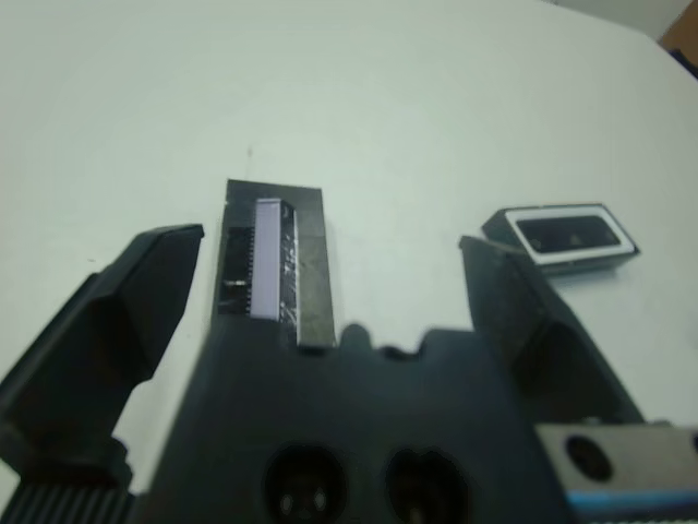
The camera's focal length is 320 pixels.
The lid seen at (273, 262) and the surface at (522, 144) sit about 0.289 m from each other.
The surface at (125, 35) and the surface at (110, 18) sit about 0.030 m from each other.
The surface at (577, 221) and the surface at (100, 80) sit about 0.353 m from each other.
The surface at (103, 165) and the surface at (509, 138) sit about 0.336 m from each other.
